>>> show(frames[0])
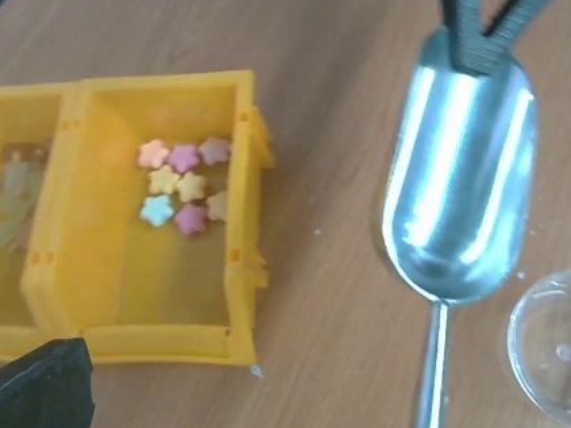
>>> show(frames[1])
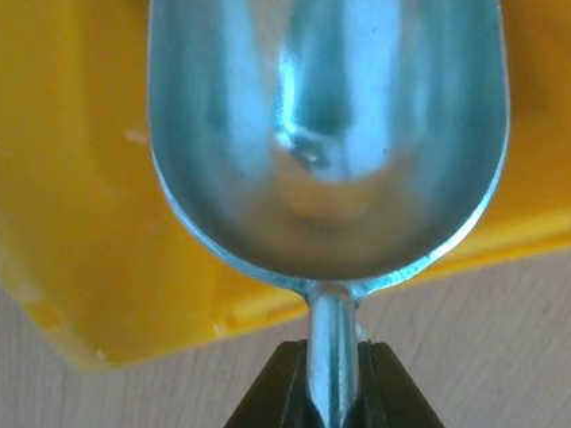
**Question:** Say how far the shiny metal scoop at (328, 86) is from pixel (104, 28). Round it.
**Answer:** approximately 7 cm

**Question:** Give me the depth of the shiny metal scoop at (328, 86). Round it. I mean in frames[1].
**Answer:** approximately 11 cm

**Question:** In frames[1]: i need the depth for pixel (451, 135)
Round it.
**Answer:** approximately 10 cm

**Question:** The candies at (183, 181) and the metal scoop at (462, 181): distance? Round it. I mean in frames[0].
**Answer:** approximately 23 cm

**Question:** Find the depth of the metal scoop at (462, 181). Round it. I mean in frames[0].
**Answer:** approximately 21 cm

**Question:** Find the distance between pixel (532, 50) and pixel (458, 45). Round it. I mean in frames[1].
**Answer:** approximately 5 cm

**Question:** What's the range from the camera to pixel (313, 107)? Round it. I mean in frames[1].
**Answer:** approximately 11 cm

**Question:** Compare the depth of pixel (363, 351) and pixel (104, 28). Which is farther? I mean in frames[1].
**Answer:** pixel (104, 28)

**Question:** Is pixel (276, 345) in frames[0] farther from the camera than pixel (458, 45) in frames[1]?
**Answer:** yes

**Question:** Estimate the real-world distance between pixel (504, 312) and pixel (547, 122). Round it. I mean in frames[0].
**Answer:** approximately 14 cm

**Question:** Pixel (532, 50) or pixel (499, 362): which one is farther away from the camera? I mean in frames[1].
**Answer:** pixel (499, 362)

